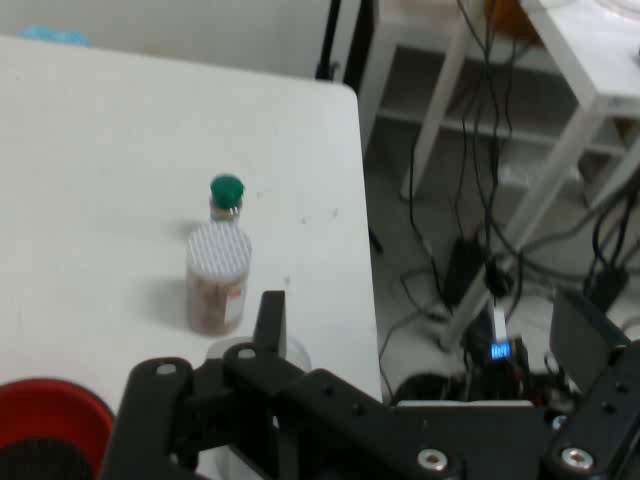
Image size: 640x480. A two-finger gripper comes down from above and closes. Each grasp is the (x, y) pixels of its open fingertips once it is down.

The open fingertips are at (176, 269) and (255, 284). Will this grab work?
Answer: Yes

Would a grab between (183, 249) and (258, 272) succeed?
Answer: Yes

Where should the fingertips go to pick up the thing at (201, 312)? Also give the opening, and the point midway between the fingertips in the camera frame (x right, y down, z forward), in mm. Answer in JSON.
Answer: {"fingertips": [[175, 263], [259, 269]], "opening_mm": 84, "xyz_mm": [-105, 28, 618]}

